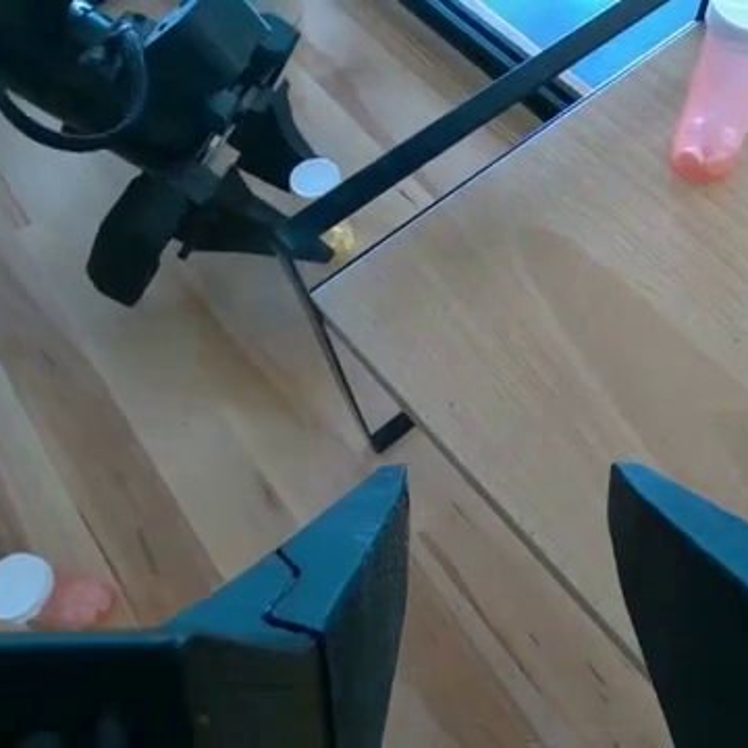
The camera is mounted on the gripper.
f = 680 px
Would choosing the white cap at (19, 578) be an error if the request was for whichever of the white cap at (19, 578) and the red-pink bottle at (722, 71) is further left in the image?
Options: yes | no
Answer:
no
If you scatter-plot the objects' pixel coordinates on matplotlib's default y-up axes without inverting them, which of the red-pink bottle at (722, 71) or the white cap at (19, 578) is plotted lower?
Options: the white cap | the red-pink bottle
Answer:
the red-pink bottle
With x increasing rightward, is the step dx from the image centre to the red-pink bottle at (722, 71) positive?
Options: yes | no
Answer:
yes
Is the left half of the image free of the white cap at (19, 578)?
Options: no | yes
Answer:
no
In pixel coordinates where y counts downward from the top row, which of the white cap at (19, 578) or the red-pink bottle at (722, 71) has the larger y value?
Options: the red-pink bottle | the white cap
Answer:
the white cap
